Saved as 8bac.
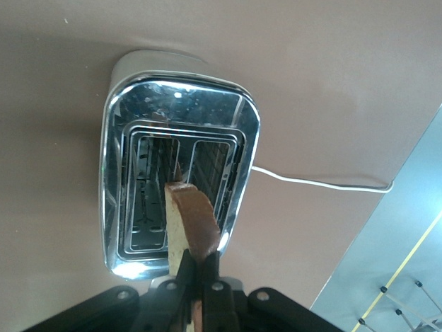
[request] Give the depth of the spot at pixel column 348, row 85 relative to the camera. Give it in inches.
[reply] 20.1
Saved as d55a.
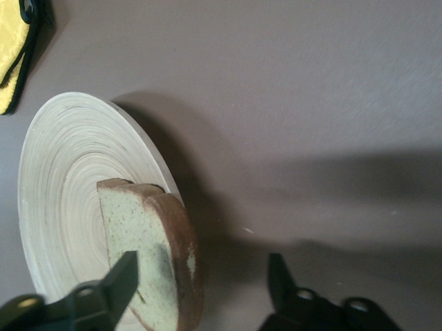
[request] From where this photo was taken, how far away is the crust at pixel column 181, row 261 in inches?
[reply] 6.4
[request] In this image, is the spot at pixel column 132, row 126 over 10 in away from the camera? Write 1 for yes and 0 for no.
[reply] 0
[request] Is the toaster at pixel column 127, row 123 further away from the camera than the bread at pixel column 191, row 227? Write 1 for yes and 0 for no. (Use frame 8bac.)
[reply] 1
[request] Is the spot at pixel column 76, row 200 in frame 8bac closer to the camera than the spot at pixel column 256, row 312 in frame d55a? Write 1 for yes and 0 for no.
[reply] 0
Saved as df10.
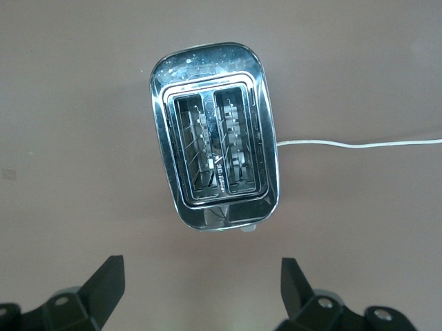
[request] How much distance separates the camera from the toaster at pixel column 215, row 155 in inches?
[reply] 14.1
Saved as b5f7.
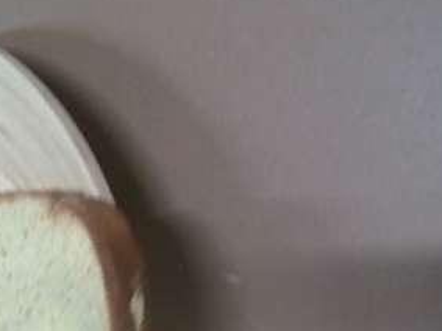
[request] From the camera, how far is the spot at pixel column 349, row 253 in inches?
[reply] 9.2
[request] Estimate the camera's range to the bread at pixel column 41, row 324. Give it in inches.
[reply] 9.6
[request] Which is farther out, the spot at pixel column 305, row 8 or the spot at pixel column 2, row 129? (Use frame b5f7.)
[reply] spot at pixel column 2, row 129
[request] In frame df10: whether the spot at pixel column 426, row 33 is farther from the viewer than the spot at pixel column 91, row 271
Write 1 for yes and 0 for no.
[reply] 0
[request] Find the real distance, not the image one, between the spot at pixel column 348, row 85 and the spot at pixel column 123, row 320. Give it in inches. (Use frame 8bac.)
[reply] 21.0
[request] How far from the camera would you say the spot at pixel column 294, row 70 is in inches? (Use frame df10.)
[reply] 19.8
